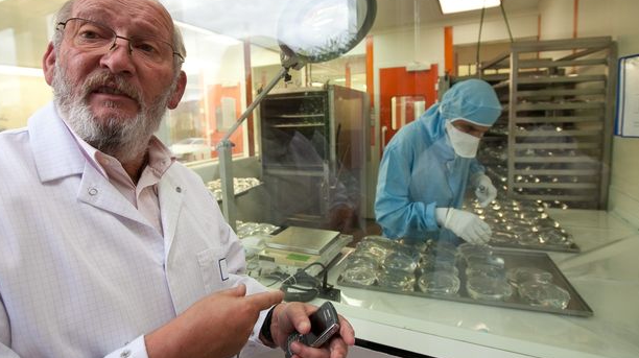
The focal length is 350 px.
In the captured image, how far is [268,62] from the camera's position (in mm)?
1539

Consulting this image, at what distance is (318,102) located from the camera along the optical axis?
1.67 metres

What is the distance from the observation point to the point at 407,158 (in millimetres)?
1520

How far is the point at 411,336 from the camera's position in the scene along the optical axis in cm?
90

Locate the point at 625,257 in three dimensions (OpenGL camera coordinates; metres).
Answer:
(1.06, -0.27, -1.23)

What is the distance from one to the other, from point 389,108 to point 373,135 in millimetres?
189

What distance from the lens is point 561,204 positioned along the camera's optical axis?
1479 millimetres

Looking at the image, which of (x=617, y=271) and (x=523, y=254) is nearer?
(x=617, y=271)

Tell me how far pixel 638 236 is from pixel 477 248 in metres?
0.51

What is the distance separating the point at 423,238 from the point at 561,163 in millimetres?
632

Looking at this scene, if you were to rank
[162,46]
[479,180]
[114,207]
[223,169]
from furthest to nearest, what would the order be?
[479,180] > [223,169] > [162,46] > [114,207]

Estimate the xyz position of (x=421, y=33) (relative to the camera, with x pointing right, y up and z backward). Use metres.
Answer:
(0.46, 0.66, -1.58)

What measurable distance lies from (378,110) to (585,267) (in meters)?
1.05

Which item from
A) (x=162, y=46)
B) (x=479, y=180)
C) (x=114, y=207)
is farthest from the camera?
(x=479, y=180)

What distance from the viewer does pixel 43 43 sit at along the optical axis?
7.27ft

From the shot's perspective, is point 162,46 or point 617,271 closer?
point 162,46

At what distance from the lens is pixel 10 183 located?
570 millimetres

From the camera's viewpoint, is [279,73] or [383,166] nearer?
[279,73]

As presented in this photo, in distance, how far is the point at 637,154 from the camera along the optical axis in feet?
3.90

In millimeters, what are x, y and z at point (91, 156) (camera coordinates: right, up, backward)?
(-444, 45, -662)

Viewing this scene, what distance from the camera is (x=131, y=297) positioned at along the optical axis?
24.1 inches

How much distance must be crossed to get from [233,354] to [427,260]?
94cm

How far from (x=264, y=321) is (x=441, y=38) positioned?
1.41m
